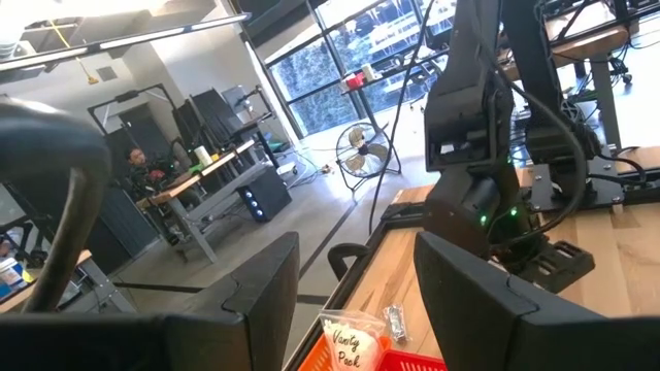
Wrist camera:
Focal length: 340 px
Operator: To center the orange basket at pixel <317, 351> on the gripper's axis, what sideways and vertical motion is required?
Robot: 3.3 cm left, 32.9 cm down.
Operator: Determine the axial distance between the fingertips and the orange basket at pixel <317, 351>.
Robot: 27.4 cm.
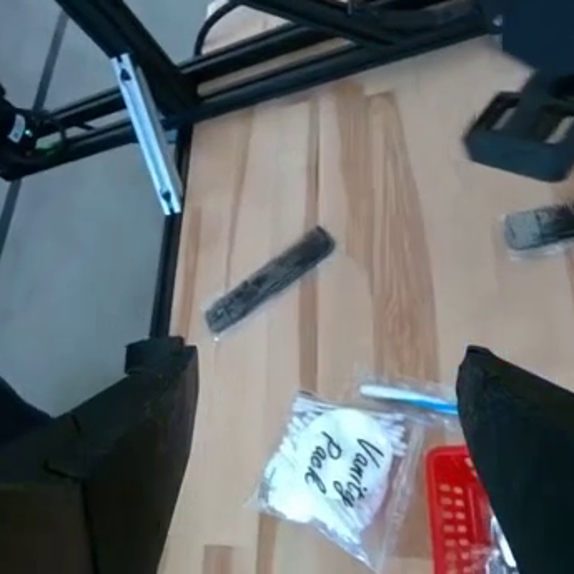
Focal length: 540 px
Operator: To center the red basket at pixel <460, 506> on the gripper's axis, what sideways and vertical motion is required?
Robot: 9.7 cm right, 18.2 cm down.
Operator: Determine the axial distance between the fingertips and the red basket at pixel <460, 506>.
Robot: 15.3 cm.
